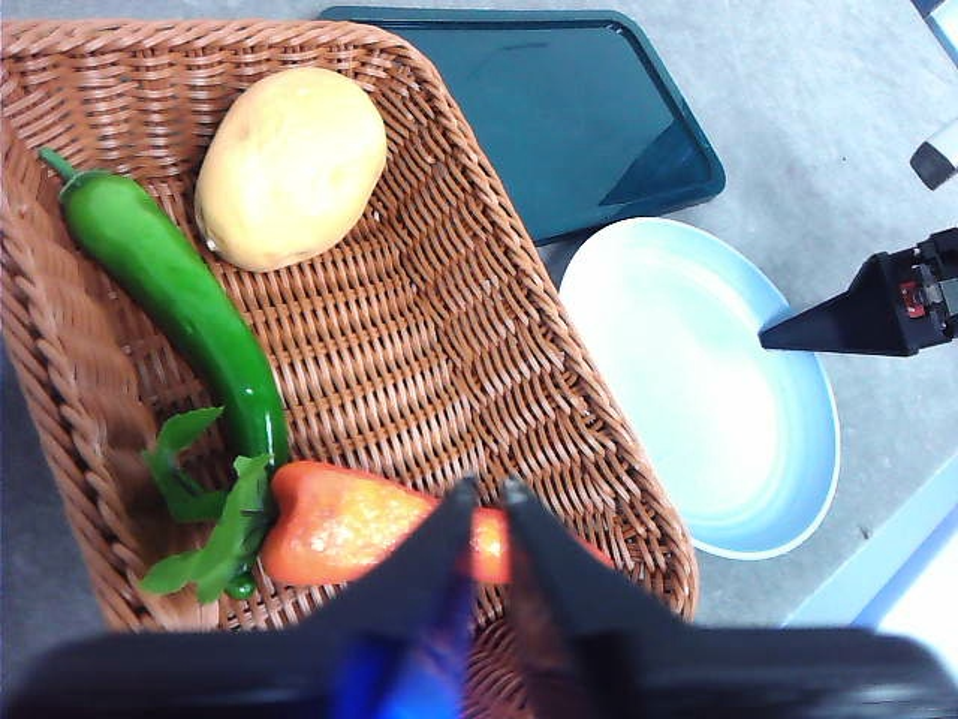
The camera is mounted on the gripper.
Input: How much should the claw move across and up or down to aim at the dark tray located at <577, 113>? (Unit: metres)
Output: Slide 0.058 m to the right and 0.067 m up.
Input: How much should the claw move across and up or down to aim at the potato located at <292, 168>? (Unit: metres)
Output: Slide 0.073 m to the left and 0.050 m up.
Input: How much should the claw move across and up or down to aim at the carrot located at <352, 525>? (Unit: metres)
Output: Slide 0.044 m to the left and 0.053 m down.
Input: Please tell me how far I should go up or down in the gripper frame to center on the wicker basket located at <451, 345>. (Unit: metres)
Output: For the arm to point straight at the wicker basket located at <451, 345>, its up/down shift in the gripper's own frame is 0.033 m down.
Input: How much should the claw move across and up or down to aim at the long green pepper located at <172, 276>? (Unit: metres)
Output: Slide 0.114 m to the left and 0.014 m up.
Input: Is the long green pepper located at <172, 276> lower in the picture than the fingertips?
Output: No.
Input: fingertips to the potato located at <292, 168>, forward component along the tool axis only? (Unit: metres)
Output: 0.147 m forward.
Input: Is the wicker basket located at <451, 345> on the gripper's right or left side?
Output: That's left.
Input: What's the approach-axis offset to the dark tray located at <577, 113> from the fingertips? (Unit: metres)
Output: 0.367 m from the fingertips.
